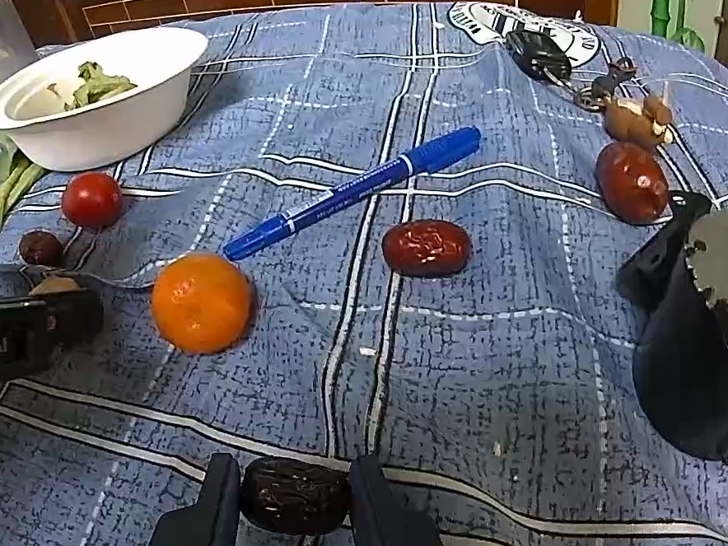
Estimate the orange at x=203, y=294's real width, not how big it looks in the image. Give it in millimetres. 34
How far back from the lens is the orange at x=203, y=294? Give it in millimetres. 162
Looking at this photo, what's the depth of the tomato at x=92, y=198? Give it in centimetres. 22.8
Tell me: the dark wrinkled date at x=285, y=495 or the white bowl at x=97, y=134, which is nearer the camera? dark wrinkled date
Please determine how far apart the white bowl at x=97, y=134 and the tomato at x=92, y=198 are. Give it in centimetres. 4.7
